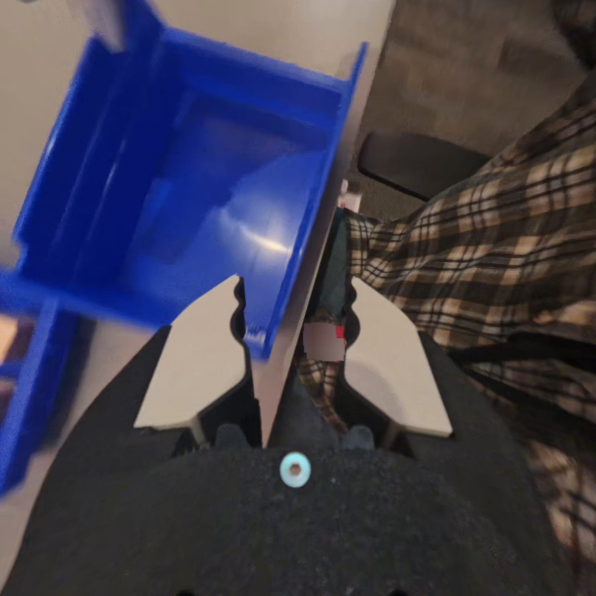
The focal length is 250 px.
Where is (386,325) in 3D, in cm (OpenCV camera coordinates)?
(3.3, 1.0, 9.3)

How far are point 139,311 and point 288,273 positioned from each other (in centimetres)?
13.8

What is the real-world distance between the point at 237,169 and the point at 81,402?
31.9cm

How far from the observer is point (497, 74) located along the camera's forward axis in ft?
3.671

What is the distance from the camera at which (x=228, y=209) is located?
297mm

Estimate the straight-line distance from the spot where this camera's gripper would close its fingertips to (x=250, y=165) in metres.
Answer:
0.225

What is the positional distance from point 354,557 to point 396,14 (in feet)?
5.764

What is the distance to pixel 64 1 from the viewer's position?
308 mm

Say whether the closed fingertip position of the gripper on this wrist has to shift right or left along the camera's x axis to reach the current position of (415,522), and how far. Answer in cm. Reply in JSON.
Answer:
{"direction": "right", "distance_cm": 2.1}

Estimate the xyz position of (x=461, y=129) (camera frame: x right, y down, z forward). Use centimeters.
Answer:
(71.8, -73.9, 109.9)

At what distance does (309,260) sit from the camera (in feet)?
0.975

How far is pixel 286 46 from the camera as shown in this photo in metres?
0.312

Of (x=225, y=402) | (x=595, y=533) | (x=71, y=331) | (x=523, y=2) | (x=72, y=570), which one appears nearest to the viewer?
(x=72, y=570)

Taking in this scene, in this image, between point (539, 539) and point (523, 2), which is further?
point (523, 2)

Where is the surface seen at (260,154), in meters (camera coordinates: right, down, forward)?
(-0.045, -0.174, 0.302)

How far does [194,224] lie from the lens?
295 millimetres

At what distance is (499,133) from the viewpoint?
110.2cm

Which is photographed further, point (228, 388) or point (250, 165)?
point (250, 165)

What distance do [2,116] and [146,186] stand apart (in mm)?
195

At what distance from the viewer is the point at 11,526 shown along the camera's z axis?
264mm

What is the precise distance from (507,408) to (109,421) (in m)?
0.255

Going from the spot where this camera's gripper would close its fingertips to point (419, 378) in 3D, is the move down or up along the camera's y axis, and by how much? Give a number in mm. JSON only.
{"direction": "down", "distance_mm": 33}

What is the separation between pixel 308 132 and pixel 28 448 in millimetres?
445

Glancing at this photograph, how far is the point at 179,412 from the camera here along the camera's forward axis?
63 mm

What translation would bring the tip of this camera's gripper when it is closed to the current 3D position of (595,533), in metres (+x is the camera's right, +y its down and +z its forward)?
(0.173, 0.146, 0.001)

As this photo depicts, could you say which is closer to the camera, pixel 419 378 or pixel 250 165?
pixel 419 378

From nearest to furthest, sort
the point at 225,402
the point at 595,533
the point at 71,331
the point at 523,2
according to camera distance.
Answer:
the point at 225,402 < the point at 595,533 < the point at 71,331 < the point at 523,2
